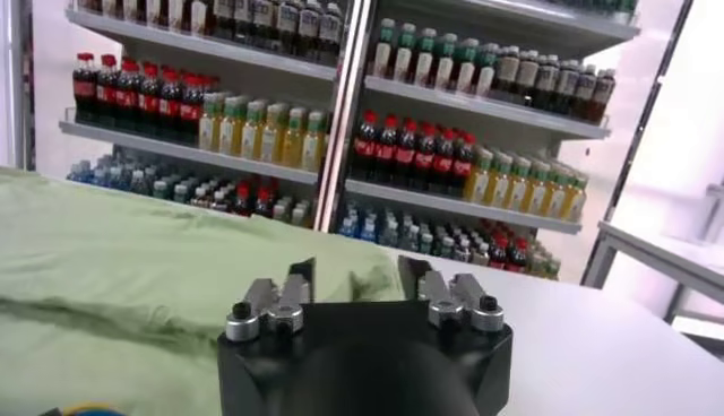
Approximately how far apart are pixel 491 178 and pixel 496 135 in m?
0.36

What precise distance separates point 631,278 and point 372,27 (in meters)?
2.04

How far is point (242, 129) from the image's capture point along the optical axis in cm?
129.8

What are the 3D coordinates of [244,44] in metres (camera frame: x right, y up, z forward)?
(-0.411, 0.559, 1.250)

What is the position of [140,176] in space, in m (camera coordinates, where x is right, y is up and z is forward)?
(-0.801, 0.116, 1.309)

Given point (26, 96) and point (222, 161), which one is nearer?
point (222, 161)

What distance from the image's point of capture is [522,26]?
4.414 ft

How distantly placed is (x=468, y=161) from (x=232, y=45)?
89.0 centimetres

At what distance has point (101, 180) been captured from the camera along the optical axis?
1.30m

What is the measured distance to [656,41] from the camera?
126.4cm

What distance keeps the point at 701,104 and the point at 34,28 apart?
3314mm

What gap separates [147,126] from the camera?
1282 mm

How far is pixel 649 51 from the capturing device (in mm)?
1268

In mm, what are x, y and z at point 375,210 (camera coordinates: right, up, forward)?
(38, -5, 1548)

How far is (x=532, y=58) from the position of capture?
4.182 feet

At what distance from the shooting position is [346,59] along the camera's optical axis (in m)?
1.15

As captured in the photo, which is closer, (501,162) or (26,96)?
(501,162)

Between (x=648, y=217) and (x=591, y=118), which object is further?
(x=648, y=217)

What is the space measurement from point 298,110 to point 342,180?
310 mm

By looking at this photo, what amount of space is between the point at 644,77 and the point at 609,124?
181mm

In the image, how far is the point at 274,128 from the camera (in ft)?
4.24
